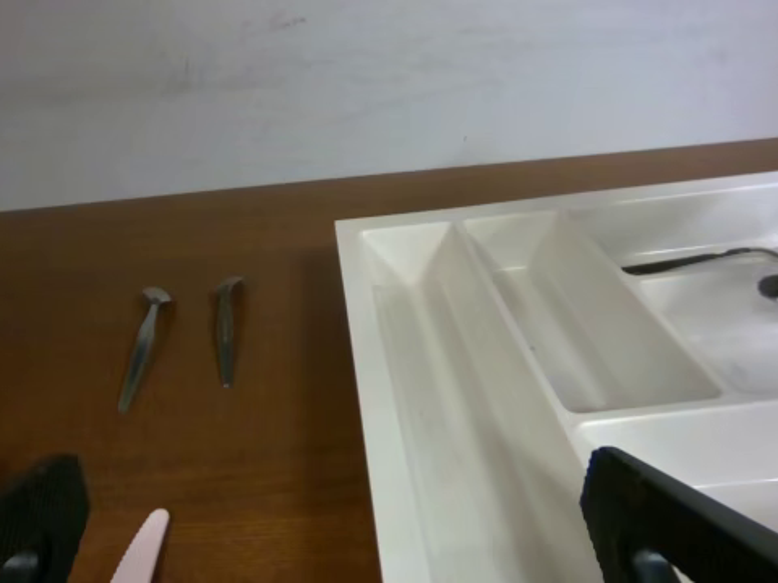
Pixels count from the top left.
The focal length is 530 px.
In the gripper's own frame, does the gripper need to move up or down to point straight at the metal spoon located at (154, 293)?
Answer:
Down
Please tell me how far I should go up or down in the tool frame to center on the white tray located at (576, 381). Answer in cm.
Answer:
12.3 centimetres down
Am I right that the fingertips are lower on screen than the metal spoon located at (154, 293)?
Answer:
Yes
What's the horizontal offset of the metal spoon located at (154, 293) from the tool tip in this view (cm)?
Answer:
15.3 centimetres left
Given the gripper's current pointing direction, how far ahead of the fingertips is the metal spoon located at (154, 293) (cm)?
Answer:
32.1 centimetres
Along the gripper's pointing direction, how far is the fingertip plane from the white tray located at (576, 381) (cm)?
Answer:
20.1 centimetres
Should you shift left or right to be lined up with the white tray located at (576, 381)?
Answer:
Right
